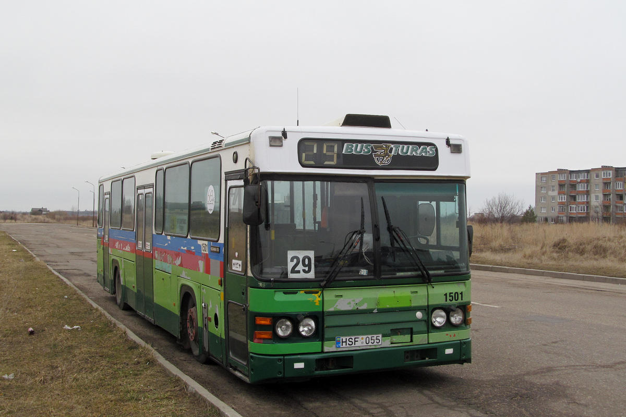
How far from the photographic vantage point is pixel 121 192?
39.0 feet

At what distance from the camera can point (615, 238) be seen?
24.1 m

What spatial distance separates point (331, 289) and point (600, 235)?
22877mm

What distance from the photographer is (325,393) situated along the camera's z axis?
598 cm

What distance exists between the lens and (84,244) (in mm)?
37125

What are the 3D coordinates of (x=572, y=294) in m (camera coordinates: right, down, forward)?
(6.37, 2.11, 13.97)

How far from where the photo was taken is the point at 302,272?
5414 millimetres

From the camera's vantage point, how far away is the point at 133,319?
433 inches

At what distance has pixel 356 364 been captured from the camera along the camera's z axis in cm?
550

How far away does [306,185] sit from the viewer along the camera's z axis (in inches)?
220

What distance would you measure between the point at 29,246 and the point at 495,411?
3562 cm

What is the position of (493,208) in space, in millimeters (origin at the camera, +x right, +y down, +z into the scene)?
(18105, -26, 56875)

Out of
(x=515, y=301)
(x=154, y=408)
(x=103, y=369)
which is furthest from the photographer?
(x=515, y=301)

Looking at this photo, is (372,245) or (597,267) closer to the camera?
(372,245)

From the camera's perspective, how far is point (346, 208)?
18.5ft

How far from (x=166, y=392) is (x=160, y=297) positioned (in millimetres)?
3183

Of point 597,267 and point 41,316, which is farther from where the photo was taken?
point 597,267

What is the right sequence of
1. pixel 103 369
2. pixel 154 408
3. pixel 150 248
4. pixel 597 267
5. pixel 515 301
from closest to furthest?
pixel 154 408, pixel 103 369, pixel 150 248, pixel 515 301, pixel 597 267

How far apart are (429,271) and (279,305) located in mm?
1593

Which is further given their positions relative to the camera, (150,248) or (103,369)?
(150,248)

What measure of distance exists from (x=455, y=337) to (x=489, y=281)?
11.8 m

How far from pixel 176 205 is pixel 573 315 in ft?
25.1

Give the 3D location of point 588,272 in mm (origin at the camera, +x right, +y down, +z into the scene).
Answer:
(9134, 2117, 18812)
